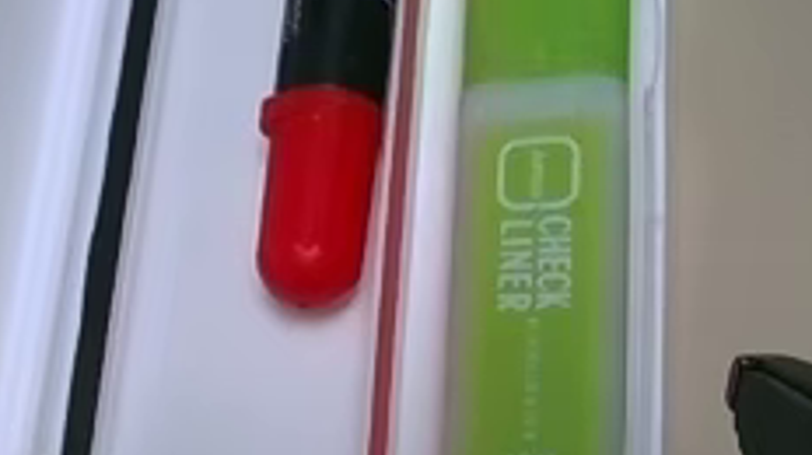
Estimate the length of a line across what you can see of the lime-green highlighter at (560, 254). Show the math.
Physical size ~ 2.4 cm
Opposite edges: (455, 252), (623, 256)
Size in pixels = sqrt((623 - 455)**2 + (256 - 252)**2) = 168 px
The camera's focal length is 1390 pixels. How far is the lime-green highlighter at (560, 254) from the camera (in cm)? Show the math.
Depth = focal length * physical size / size in pixels = 1390 * 2.4 / 168 = 19.9 cm
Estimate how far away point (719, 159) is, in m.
0.211
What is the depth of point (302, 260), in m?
0.209
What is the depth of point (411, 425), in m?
0.201
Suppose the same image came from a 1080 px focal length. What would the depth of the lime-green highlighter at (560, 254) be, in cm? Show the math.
Depth = focal length * physical size / size in pixels = 1080 * 2.4 / 168 = 15.4 cm
